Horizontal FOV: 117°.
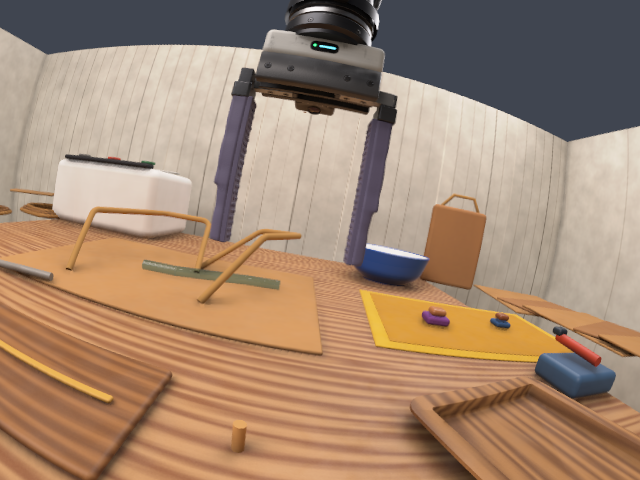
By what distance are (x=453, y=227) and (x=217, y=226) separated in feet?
4.352

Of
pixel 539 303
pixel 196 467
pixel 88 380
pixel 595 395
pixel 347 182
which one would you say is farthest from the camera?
pixel 347 182

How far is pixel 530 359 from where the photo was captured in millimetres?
522

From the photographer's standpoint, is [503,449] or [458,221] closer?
[503,449]

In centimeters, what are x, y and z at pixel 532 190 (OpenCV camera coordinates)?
(144.8, -33.7, 178.8)

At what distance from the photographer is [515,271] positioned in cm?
183.2

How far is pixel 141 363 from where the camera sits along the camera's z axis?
29.7 centimetres

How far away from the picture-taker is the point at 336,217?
174.2 centimetres

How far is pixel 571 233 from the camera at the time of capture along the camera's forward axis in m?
1.688

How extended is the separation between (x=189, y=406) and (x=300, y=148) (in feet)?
5.191

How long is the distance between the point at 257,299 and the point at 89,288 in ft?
1.139

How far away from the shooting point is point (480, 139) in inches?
68.50

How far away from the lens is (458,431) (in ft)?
0.935

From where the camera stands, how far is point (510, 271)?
1830 millimetres

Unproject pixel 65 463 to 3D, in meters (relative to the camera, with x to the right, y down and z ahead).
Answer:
(-0.180, 0.158, 0.129)

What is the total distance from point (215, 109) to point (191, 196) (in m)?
0.526

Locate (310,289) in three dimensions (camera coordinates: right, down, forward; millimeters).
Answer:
(-25, 132, 833)

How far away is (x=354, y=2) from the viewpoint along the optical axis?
0.543ft

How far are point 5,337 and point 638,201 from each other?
7.789ft

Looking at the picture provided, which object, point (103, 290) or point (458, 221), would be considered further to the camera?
point (458, 221)

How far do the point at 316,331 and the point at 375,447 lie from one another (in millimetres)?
287

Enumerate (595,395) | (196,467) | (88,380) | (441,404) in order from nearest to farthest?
(196,467)
(88,380)
(441,404)
(595,395)
